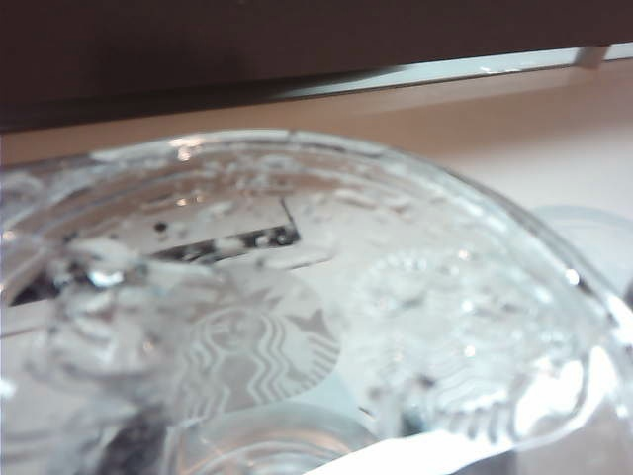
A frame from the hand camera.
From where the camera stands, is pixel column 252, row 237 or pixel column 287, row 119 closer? Pixel column 252, row 237 is nearer the lens.
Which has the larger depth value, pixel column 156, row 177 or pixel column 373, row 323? Farther: pixel column 156, row 177
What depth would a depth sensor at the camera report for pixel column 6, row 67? 9.3 inches, roughly.
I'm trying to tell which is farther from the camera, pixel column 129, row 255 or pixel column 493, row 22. The more distant is pixel column 493, row 22.
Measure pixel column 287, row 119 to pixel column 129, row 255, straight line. Around 5.5 inches, point to point.
